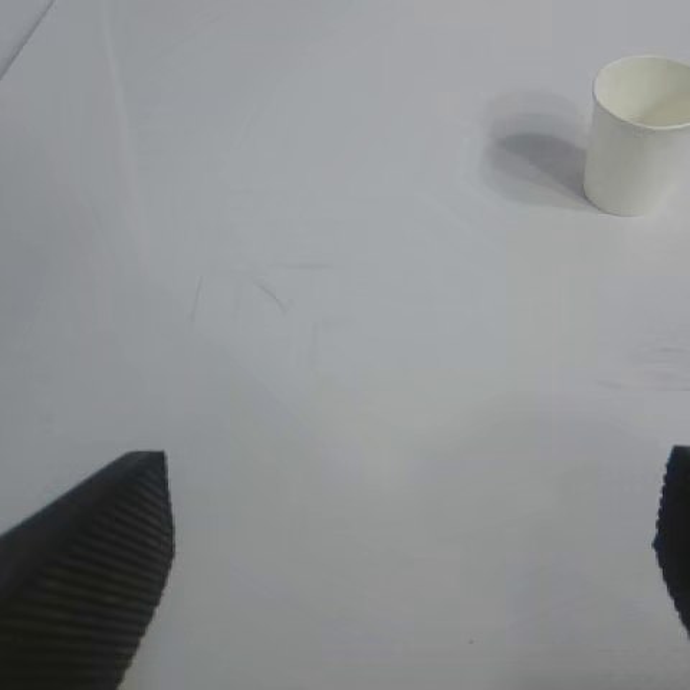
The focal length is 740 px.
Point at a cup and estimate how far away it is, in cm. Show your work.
Pixel: (651, 99)
Edges: (593, 110), (684, 158)
Apparent size = sqrt((684 - 593)^2 + (158 - 110)^2) = 103 px
Physical size ≈ 6.4 cm
Depth = focal length * physical size / apparent size = 740 * 6.4 / 103 = 46.0 cm
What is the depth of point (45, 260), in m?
0.473
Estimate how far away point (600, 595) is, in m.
0.352
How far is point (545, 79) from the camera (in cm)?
59.8
